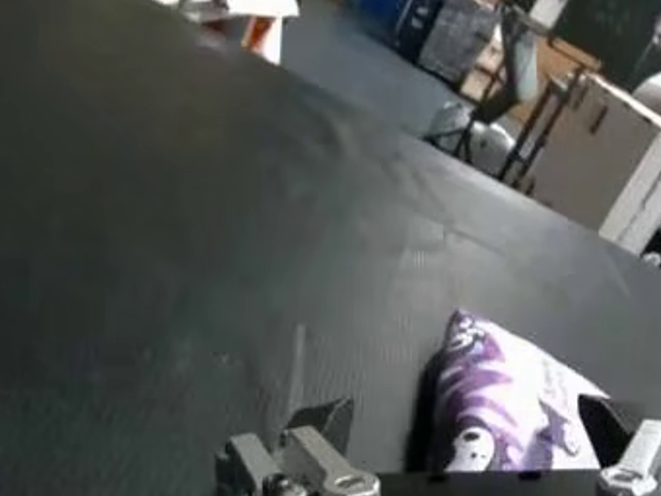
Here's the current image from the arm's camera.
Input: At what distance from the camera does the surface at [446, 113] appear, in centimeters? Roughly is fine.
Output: 398 cm
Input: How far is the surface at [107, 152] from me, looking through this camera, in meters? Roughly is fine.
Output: 0.33 m
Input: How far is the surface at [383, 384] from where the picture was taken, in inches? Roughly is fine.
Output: 10 in
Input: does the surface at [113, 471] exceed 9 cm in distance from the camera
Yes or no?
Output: yes
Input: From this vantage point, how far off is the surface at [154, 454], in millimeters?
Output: 184 mm
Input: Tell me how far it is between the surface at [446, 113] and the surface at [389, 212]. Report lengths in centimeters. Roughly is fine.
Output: 373 cm
